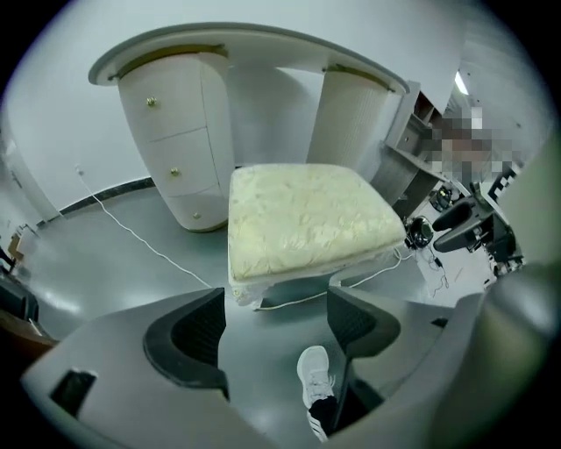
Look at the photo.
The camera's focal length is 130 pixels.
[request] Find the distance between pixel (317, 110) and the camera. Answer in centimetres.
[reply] 44.6 centimetres.
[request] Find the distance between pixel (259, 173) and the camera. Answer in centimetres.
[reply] 26.6 centimetres.
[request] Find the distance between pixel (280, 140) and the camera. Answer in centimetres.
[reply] 62.7 centimetres.
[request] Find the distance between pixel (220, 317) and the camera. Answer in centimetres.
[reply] 7.3 centimetres.
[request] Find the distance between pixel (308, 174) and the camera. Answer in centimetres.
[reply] 26.9 centimetres.
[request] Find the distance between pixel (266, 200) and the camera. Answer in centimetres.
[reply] 21.7 centimetres.
